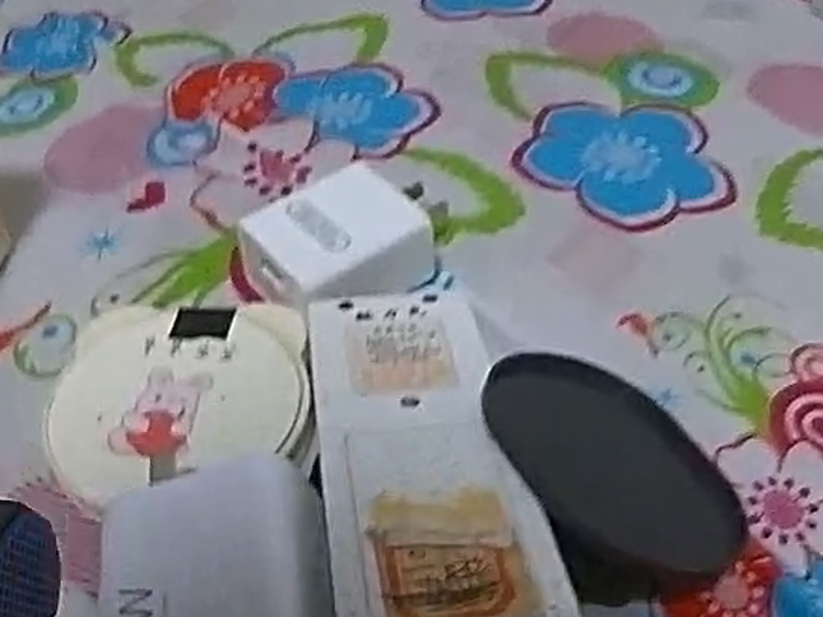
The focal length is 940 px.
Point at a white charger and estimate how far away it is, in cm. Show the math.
Pixel: (350, 234)
Endpoints: (242, 252), (428, 218)
Size in pixels = sqrt((428 - 242)**2 + (252 - 218)**2) = 189 px
Physical size ~ 5.5 cm
Depth = focal length * physical size / size in pixels = 940 * 5.5 / 189 = 27.4 cm
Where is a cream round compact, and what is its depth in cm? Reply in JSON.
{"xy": [165, 391], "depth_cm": 24.0}
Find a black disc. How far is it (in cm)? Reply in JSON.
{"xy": [646, 520], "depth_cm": 19.0}
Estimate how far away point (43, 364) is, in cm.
26.0
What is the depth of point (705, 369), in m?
0.254
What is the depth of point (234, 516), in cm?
17.9
